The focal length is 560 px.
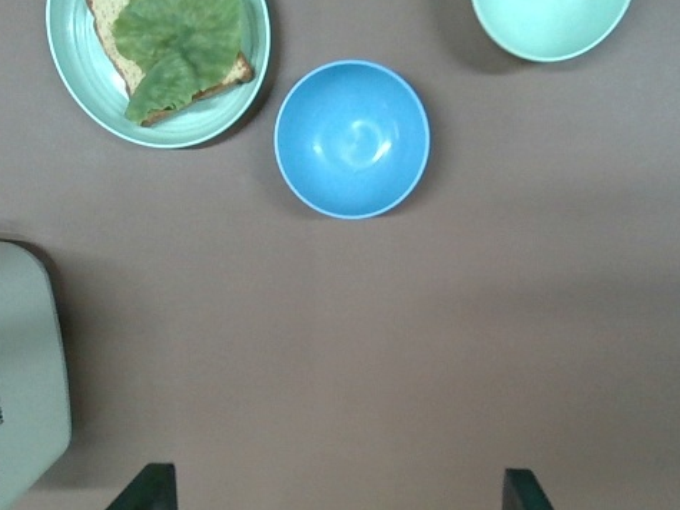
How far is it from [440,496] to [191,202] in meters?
0.422

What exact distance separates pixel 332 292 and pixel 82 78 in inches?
12.14

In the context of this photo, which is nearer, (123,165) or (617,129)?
(617,129)

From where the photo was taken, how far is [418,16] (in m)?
0.517

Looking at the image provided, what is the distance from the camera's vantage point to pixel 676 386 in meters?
0.566

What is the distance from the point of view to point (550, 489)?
0.602m

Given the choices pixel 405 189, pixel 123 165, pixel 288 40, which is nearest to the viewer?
pixel 405 189

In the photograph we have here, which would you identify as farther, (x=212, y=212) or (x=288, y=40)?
(x=212, y=212)

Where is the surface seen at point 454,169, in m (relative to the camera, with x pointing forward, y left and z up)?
(0.542, -0.112, 0.083)

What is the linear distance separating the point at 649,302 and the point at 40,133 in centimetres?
63.3

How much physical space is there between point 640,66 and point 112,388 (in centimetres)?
63.0

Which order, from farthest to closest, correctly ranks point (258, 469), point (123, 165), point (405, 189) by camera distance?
point (258, 469) → point (123, 165) → point (405, 189)

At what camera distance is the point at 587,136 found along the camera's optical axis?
0.525 m

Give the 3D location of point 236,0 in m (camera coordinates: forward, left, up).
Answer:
(0.491, 0.087, 0.216)

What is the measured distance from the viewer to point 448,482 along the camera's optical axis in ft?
1.997

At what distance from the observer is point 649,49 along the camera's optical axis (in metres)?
0.505

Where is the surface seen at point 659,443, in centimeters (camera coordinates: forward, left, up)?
(58.0, -35.5, -20.9)

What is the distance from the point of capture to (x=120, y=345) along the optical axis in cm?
60.4

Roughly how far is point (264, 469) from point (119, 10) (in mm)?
483

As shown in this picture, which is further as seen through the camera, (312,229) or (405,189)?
(312,229)

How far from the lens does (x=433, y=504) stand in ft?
2.022

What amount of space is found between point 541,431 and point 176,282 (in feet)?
1.393

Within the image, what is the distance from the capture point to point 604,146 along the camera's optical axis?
0.525m
